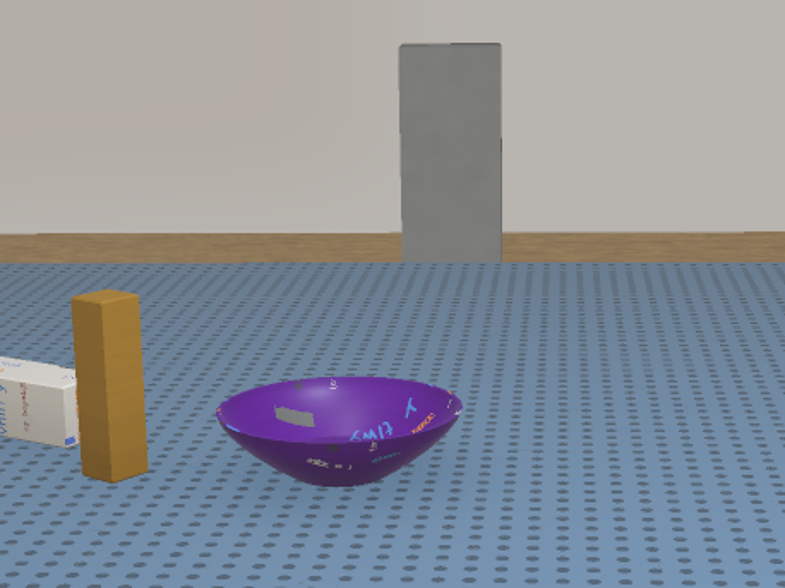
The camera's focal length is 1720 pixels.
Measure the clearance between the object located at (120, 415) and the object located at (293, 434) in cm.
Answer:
3
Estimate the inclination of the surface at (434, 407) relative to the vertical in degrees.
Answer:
39
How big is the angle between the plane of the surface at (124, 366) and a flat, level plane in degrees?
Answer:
90
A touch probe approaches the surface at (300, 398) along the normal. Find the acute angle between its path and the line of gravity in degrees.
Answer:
50
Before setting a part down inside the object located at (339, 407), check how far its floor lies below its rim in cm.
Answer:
2
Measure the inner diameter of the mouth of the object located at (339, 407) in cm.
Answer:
10
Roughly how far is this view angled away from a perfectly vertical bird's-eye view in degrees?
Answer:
78
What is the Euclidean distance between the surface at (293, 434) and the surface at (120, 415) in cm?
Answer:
8
